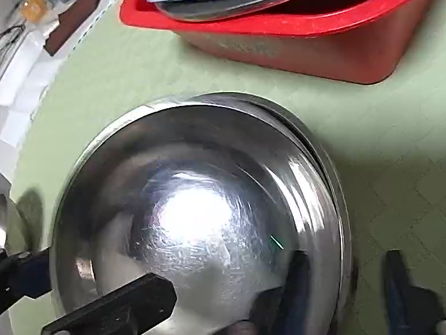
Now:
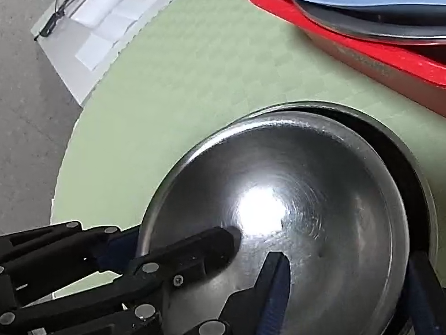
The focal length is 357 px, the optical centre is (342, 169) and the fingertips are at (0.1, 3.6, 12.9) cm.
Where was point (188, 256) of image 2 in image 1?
[112, 317]
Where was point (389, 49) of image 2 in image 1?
[251, 18]
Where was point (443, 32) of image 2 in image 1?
out of view
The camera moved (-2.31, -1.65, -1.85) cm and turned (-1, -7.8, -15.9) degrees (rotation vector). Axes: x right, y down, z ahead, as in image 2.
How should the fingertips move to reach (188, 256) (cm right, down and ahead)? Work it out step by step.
In image 1: (112, 317)
Lens distortion: too large to triangulate
Depth by eye ≈ 13.7 cm
Right of the camera ≈ -6.5 cm
Down from the camera ≈ 3.6 cm
From the fingertips = (right, down, depth) - fingertips = (-6.5, 3.6, 13.7) - (0.1, 3.6, 12.9) = (-6.6, 0.0, 0.8) cm
Between the fingers? no
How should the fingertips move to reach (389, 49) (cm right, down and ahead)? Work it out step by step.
In image 1: (251, 18)
Lens distortion: too large to triangulate
Depth by eye ≈ 16.3 cm
Right of the camera ≈ 2.2 cm
Down from the camera ≈ -5.7 cm
From the fingertips = (right, down, depth) - fingertips = (2.2, -5.7, 16.3) - (0.1, 3.6, 12.9) = (2.1, -9.3, 3.4) cm
Between the fingers? no
